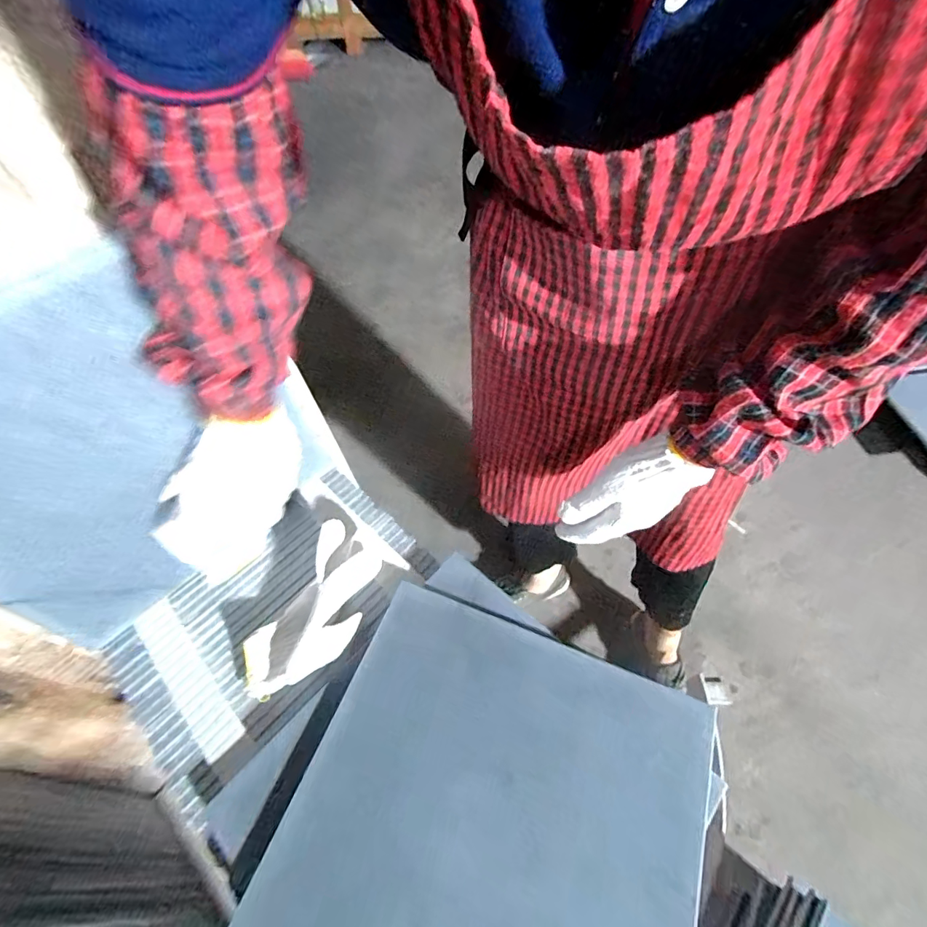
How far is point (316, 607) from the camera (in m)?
0.431
